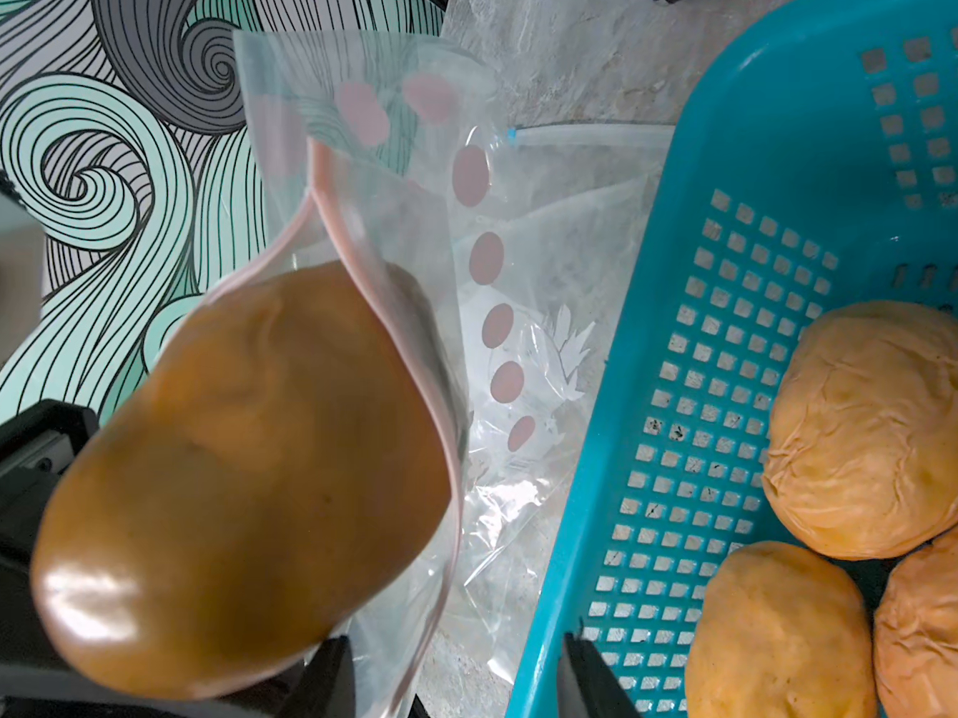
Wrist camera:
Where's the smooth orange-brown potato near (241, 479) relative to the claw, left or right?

left

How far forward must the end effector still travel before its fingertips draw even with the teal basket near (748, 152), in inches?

5.8in

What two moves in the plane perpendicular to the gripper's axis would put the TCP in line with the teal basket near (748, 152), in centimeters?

right: 11.2cm, up: 8.2cm

